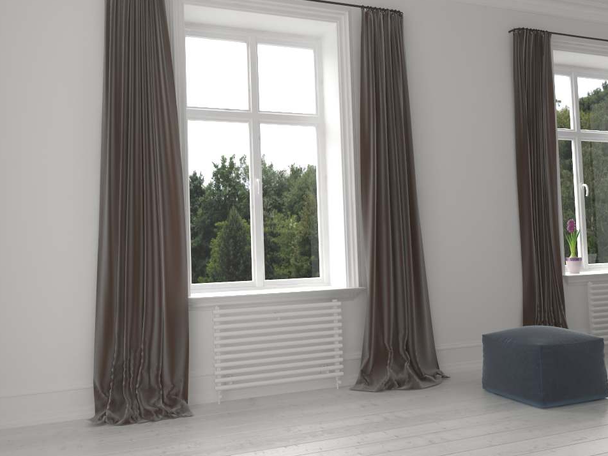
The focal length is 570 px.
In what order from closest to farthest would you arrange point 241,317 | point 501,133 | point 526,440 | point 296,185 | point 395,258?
point 526,440 < point 241,317 < point 395,258 < point 296,185 < point 501,133

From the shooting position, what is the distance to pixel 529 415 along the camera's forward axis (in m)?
3.14

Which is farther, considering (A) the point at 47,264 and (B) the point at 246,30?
(B) the point at 246,30

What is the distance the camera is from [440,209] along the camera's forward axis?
435 centimetres

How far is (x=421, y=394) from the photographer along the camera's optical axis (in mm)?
3662

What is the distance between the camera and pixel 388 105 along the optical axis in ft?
13.5

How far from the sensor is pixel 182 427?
10.2 feet

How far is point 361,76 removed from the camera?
4.06m

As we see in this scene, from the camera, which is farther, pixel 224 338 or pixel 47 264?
pixel 224 338

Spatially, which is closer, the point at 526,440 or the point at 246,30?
the point at 526,440

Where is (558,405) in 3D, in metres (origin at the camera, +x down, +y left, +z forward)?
(1.03, -1.48, 3.31)

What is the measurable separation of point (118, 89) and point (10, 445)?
207 cm

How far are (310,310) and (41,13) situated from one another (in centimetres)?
250

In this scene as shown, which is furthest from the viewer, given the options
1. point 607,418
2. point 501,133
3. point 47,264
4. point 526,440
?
point 501,133

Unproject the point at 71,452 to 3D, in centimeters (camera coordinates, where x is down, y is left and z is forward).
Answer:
(110, 114, 276)

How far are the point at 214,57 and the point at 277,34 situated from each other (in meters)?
0.53

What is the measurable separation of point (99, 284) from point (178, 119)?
3.80 ft

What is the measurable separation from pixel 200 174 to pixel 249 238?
1.92 feet

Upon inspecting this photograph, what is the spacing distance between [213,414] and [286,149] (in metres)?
1.99

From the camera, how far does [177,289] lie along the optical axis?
3452 millimetres

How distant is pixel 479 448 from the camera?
2649 mm

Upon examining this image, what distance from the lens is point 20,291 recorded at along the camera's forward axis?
3268mm

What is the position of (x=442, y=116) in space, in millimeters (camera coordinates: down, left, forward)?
(-865, -1077, 4401)
